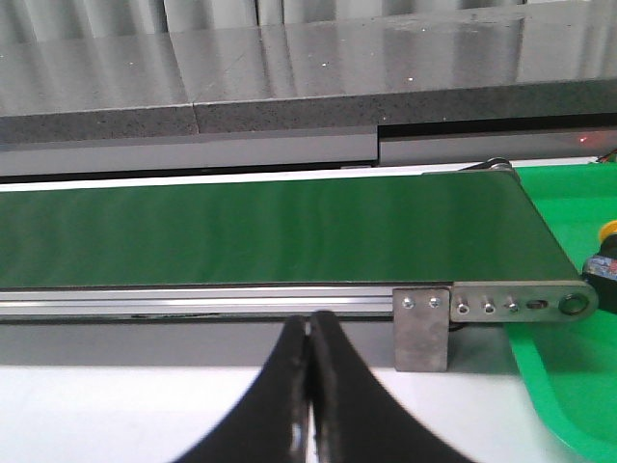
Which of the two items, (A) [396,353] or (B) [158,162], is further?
(B) [158,162]

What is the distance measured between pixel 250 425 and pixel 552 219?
46.6cm

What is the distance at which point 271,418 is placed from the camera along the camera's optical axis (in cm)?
7.1

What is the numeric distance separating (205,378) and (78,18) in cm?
115.2

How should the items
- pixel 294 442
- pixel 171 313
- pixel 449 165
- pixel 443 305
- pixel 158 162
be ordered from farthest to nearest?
pixel 158 162 > pixel 449 165 > pixel 171 313 > pixel 443 305 > pixel 294 442

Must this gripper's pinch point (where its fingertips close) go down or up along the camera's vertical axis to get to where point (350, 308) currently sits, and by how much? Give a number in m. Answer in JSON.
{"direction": "down", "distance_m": 0.024}

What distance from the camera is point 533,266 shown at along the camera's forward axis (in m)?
0.293

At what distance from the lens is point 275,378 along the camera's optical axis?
3.27 inches

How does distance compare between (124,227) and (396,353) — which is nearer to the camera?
(396,353)

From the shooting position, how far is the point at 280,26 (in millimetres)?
1082

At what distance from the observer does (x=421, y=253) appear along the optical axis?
0.317m

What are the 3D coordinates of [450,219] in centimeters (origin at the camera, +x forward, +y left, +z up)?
(35.0, -10.7, 0.1)

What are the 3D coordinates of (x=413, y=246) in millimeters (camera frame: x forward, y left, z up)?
(325, -74, -18)

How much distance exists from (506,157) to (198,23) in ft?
2.787

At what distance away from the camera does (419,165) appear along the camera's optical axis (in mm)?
612

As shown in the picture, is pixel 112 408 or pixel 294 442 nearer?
pixel 294 442

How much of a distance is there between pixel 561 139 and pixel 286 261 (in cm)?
42.9

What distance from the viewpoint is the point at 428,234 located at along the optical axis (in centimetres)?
33.5

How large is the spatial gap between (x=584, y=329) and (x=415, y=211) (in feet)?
0.464

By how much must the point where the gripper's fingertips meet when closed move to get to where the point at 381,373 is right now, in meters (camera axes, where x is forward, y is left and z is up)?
(0.207, -0.048, -0.072)

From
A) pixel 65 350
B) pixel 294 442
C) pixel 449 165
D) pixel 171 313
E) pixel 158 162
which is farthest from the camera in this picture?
pixel 158 162

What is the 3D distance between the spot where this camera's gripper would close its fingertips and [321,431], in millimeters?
39

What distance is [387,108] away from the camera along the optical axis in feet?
1.843

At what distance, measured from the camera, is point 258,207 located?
39.3 centimetres

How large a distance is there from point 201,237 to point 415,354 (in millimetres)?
175

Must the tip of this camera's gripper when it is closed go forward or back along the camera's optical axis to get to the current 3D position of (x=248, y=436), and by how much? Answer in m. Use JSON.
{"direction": "back", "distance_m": 0.050}

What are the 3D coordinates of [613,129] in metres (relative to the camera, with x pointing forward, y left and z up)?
(0.565, -0.364, 0.107)
